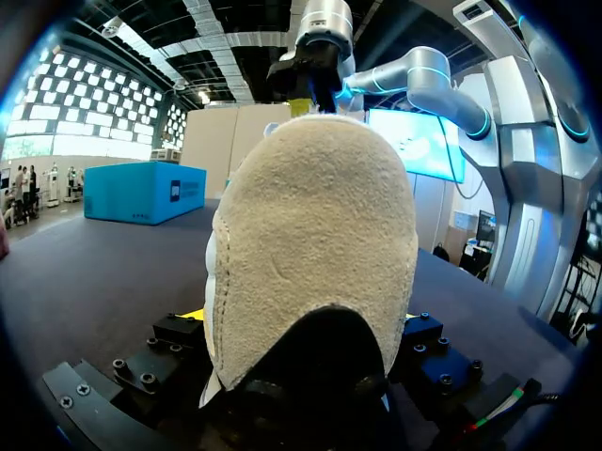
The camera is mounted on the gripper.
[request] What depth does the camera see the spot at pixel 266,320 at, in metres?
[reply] 0.058 m from the camera.
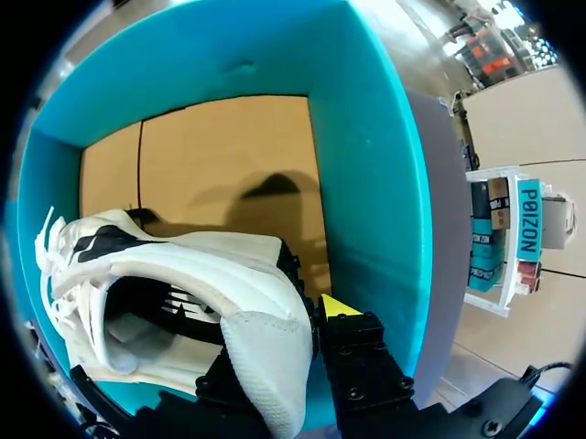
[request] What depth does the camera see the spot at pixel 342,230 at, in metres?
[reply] 0.167 m from the camera.
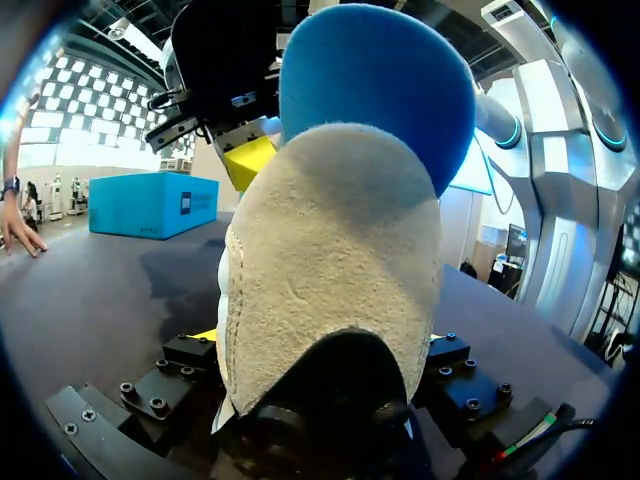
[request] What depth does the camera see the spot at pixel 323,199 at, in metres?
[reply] 0.057 m from the camera.
